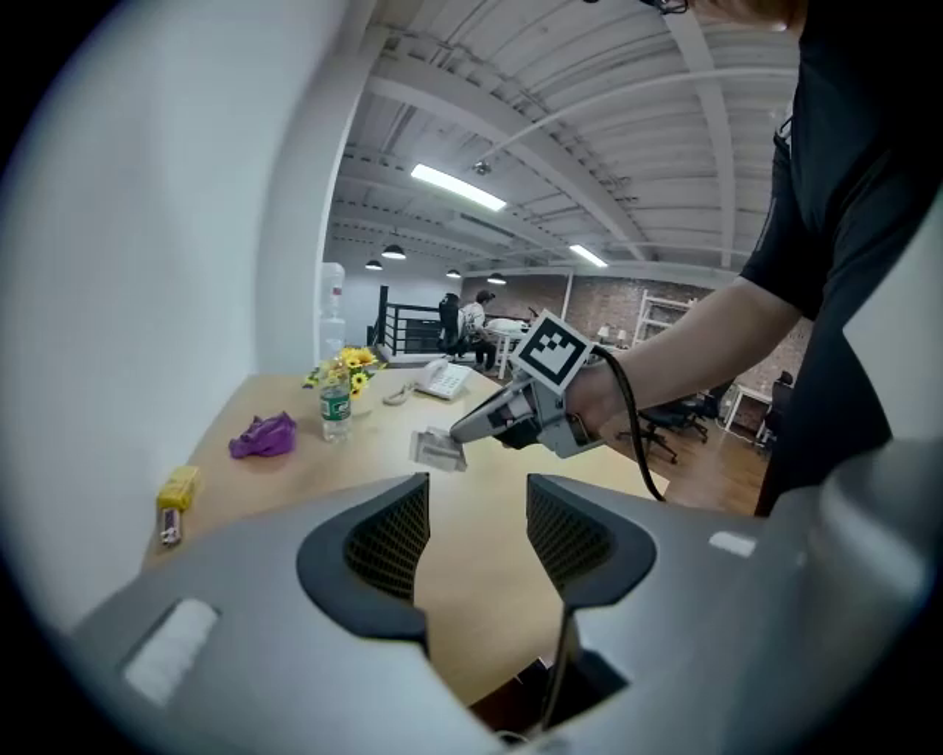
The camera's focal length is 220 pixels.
Q1. Quick check: the packet wider than 0.03 m?
A1. Yes

Q2. What's the real length of the packet, longest dimension? [m] No need to be exact.
A2. 0.07 m

Q3. How far into the scene is the packet, counting from the camera? [m] No need to be exact.
A3. 0.26 m

